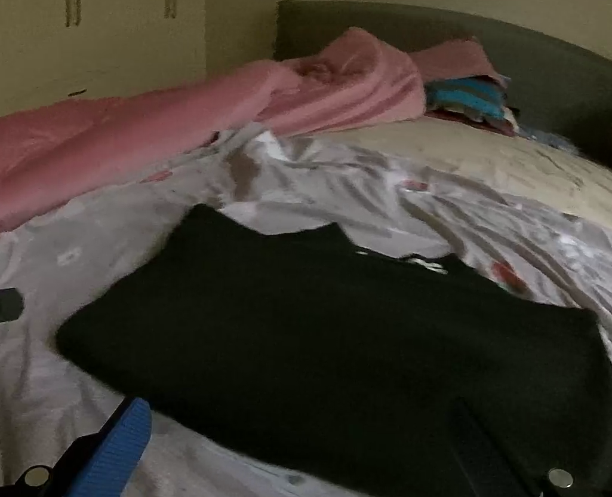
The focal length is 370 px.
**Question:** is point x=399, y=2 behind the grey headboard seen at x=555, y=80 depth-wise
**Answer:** yep

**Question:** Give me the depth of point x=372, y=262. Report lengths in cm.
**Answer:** about 34.8 cm

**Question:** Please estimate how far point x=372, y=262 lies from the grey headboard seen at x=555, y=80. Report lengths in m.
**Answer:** about 1.899 m

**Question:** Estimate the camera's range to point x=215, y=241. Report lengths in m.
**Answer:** about 0.356 m

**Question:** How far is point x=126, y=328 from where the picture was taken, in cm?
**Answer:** about 24.7 cm

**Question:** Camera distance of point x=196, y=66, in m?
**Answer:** about 2.566 m

